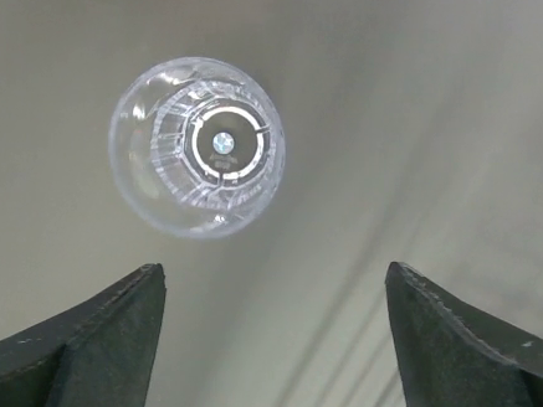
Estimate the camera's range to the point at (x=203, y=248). 0.323 metres
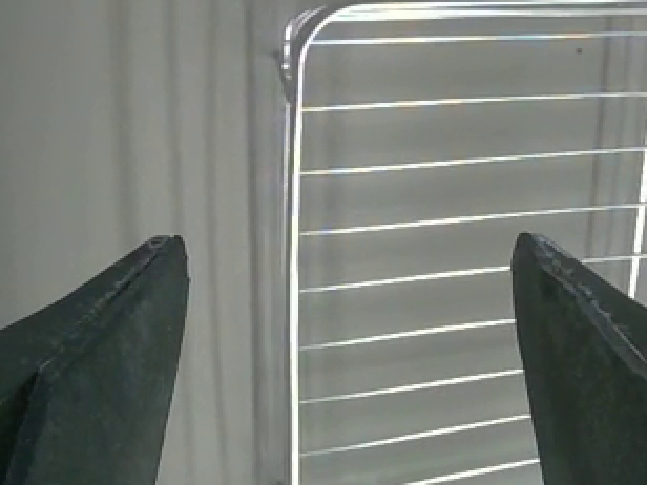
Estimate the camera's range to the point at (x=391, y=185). 0.416 metres
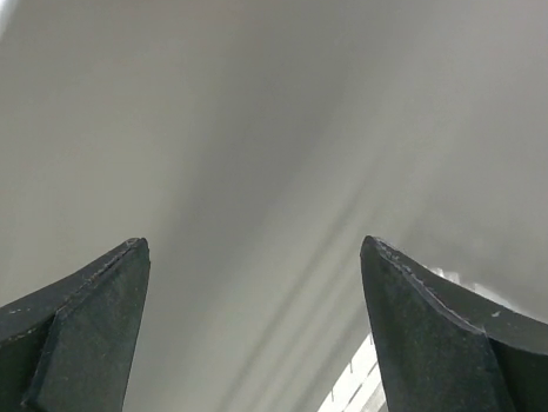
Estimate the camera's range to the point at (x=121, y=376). 0.122 metres
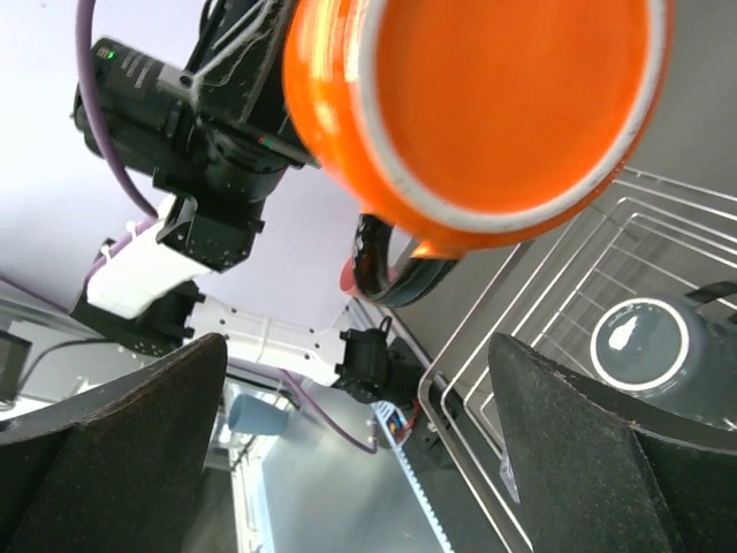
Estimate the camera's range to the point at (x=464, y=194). 0.102 metres
